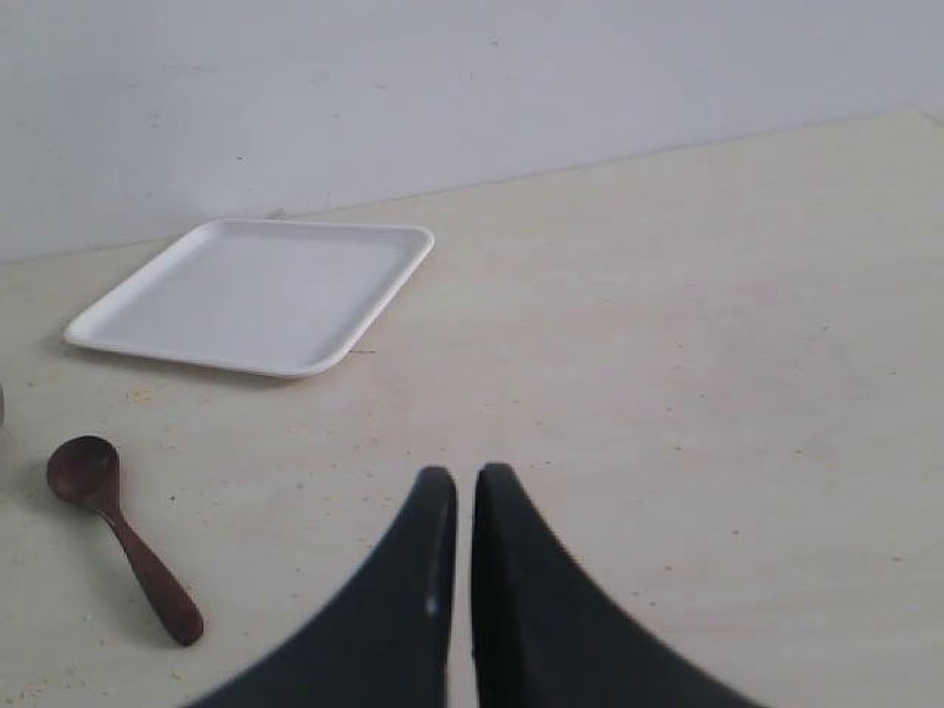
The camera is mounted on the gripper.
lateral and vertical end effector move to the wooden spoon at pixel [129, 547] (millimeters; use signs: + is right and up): -174, -172
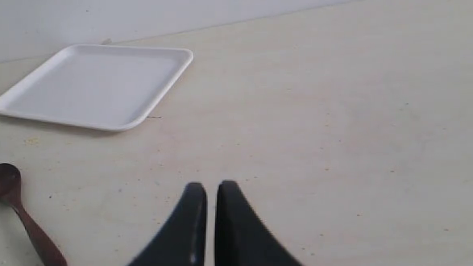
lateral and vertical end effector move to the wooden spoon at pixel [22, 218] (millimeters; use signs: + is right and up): -182, -168
